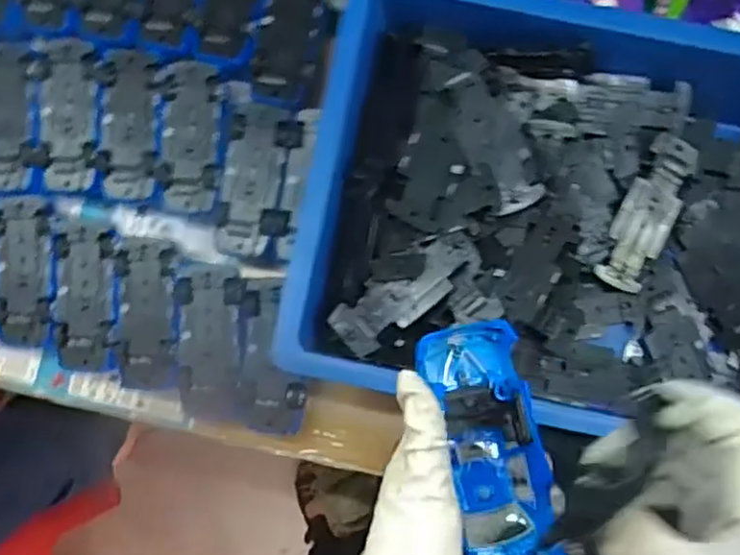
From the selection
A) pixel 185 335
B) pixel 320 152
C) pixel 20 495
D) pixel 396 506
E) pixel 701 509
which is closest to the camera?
pixel 701 509

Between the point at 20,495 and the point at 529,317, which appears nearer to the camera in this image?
the point at 529,317

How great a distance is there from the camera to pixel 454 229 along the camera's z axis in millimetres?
545

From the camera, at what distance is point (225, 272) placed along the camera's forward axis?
0.591 meters

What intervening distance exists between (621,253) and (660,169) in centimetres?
7.5

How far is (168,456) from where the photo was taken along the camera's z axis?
4.419 feet

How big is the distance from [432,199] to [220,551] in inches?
40.07

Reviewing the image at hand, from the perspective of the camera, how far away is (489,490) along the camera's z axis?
36.1 cm

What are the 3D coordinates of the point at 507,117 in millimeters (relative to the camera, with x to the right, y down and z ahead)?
(116, -130, 582)

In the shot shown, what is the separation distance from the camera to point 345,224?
0.556 m

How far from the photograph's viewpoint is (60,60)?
0.634m

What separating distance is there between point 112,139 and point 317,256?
232mm

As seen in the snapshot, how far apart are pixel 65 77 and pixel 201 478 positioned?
90.8cm

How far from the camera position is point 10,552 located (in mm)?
1077

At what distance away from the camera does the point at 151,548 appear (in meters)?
1.311

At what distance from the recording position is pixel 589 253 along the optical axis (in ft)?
1.856

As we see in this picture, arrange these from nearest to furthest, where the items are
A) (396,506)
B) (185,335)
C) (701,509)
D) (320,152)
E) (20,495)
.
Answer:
(701,509)
(396,506)
(320,152)
(185,335)
(20,495)

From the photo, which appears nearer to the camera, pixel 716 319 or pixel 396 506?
pixel 396 506

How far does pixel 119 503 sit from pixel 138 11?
1.011m

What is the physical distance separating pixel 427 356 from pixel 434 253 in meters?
0.197

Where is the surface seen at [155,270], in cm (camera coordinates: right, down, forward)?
(-18.0, -0.3, 59.7)

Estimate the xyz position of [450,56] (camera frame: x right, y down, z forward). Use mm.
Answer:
(66, -174, 571)
